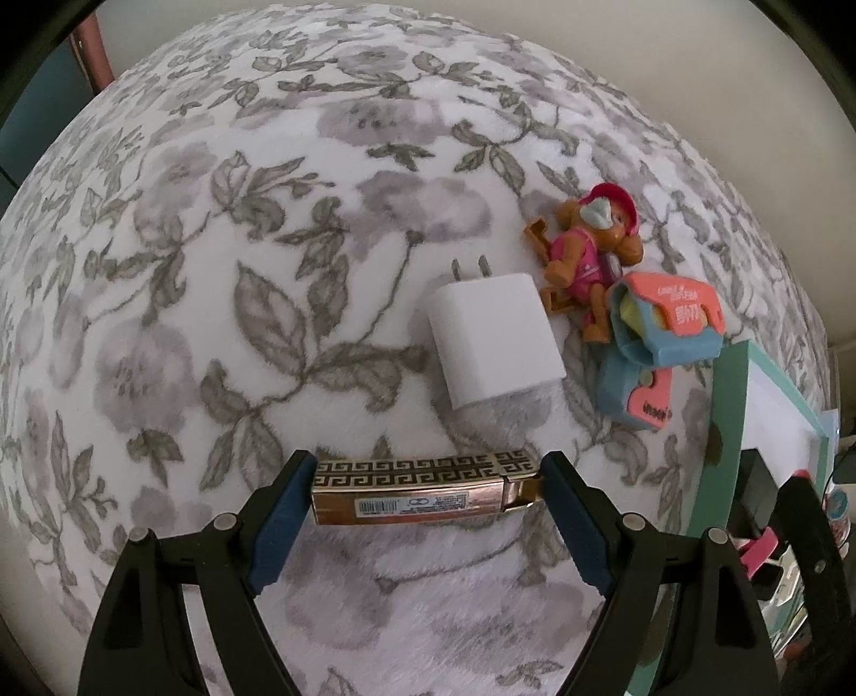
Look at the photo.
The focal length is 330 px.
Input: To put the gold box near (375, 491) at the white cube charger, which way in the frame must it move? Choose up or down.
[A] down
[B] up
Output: B
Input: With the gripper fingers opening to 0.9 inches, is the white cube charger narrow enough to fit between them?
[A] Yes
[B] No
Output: B
